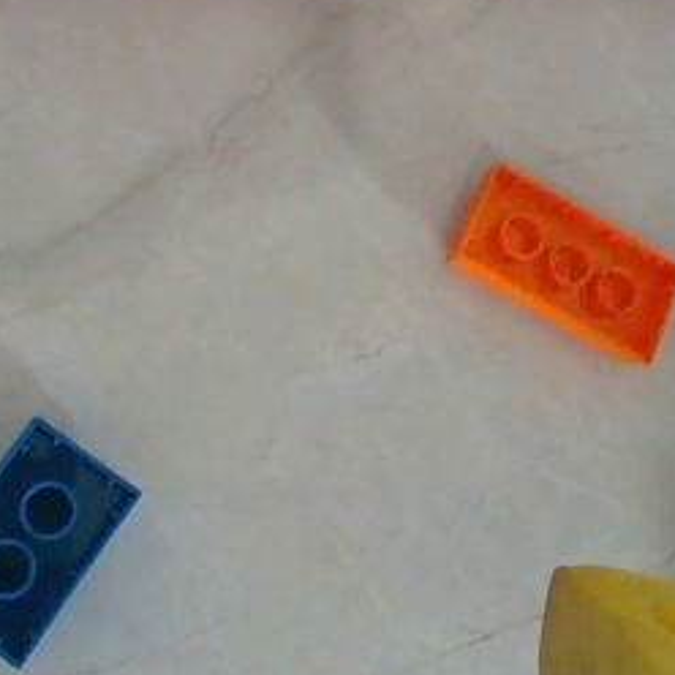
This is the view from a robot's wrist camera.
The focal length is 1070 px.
> Compute the real length of the orange plate located at (567,262). Give it in mm. Number only.
67
> Which of the orange plate located at (567,262) and the blue brick located at (34,540) is at the front, depth-wise?
blue brick
> distance the orange plate located at (567,262) and the blue brick located at (34,540)
Give it in mm. Number only.
165
